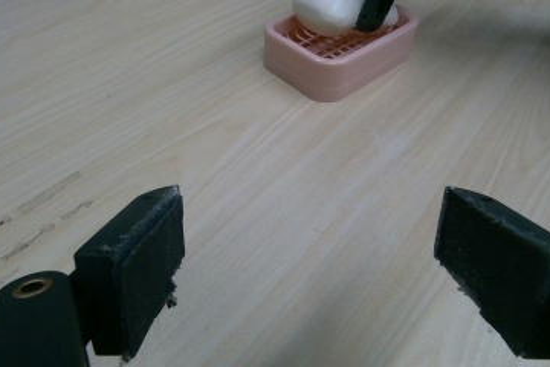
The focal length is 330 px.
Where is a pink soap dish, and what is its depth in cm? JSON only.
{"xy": [327, 64], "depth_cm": 24.4}
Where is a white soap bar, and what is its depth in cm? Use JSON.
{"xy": [327, 16], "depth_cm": 24.4}
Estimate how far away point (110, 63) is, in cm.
29.5
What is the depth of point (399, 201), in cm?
21.3
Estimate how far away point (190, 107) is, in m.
0.262
